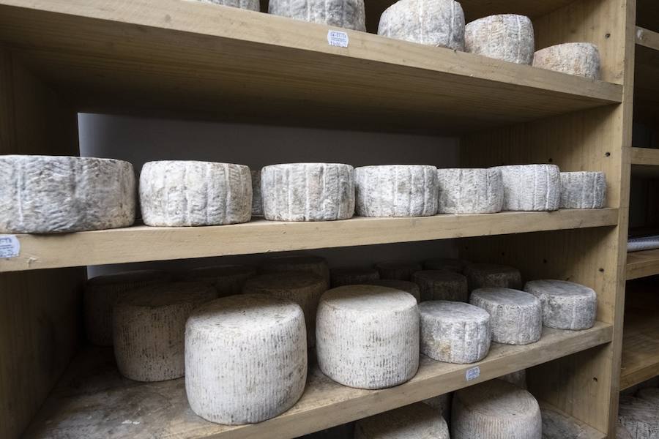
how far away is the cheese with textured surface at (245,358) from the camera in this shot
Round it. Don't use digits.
sixty-six centimetres
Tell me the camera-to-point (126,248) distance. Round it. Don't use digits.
fifty-eight centimetres
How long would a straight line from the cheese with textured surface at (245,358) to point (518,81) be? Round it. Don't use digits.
seventy-five centimetres
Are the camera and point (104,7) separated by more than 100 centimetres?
no
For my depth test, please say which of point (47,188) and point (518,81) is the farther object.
point (518,81)
